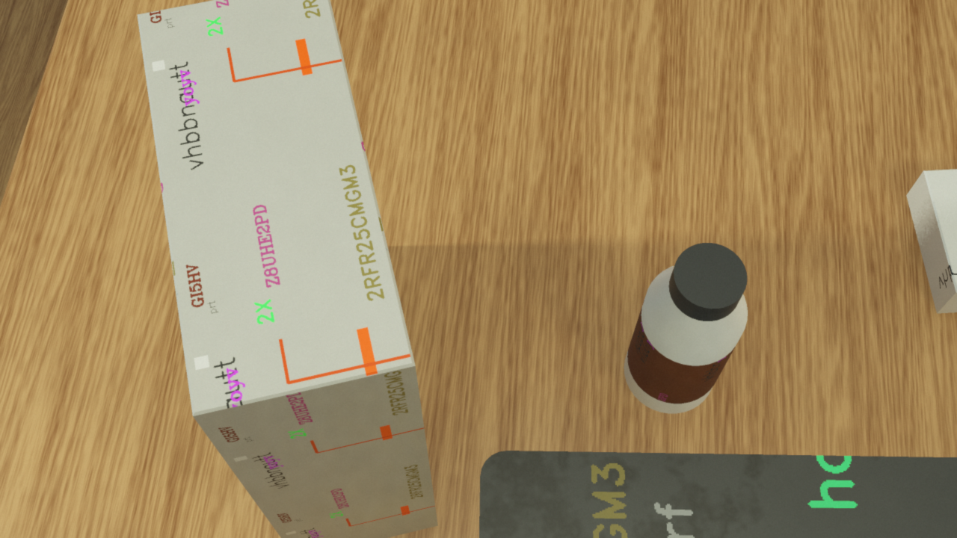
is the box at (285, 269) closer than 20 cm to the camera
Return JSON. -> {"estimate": false}
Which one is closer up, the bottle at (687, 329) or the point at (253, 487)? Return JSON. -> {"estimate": "point at (253, 487)"}
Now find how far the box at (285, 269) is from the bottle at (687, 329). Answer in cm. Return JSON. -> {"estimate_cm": 19.3}
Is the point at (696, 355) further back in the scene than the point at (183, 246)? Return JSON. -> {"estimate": true}
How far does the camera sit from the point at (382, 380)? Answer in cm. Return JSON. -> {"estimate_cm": 34.0}
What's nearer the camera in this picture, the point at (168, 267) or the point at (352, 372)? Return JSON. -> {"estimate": "point at (352, 372)"}
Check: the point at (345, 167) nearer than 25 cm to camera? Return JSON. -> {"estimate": false}
